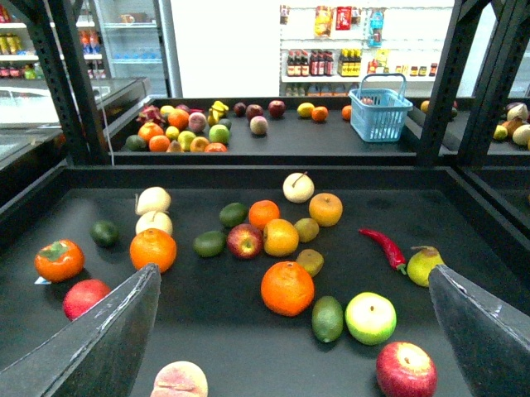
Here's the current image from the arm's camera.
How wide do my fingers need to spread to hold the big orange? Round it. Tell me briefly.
I'd put it at 10 centimetres.
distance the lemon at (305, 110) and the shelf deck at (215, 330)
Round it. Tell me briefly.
It's about 142 centimetres.
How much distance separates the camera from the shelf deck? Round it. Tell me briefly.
59 centimetres from the camera.
